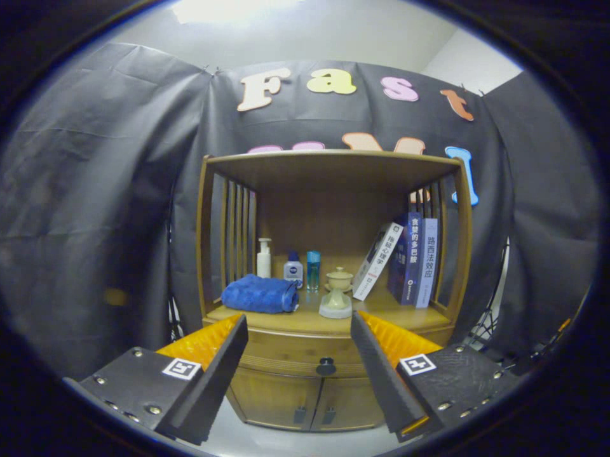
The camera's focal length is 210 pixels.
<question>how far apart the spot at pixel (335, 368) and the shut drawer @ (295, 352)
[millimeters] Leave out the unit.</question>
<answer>91</answer>
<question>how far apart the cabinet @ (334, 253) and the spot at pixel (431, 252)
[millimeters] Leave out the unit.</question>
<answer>342</answer>
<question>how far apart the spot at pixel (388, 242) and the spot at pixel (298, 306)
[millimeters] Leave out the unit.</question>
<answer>297</answer>
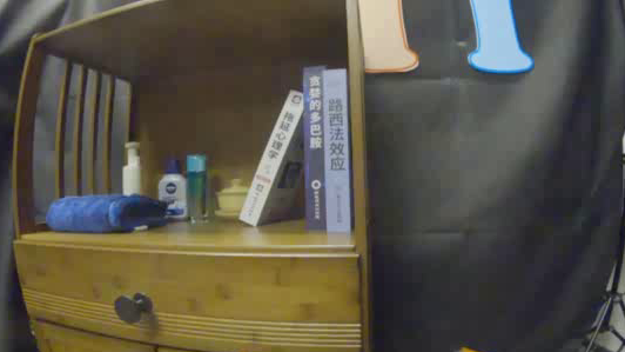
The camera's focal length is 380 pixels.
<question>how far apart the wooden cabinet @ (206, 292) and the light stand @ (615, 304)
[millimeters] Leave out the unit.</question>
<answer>1041</answer>
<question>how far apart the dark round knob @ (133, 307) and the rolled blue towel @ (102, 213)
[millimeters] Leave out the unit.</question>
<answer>201</answer>
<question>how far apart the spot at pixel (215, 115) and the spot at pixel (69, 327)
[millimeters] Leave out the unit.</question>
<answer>562</answer>
